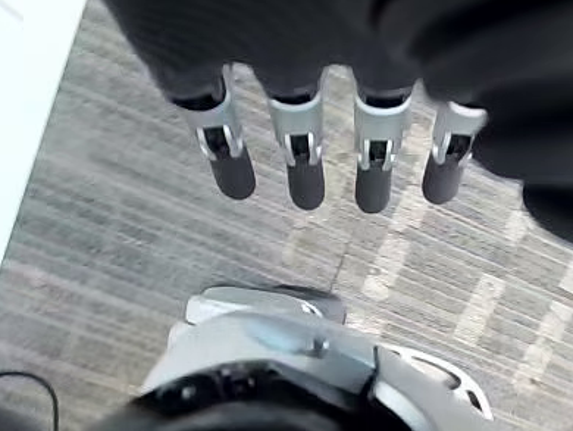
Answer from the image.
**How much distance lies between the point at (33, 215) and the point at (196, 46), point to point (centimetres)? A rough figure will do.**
69 centimetres

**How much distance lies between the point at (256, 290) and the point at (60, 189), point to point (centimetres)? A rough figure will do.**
30 centimetres

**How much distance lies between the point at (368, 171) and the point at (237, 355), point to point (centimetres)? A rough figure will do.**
9 centimetres

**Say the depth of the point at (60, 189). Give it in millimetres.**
686 millimetres

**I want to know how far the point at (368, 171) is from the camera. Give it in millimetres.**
178 millimetres

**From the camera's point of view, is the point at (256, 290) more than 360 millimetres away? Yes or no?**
yes

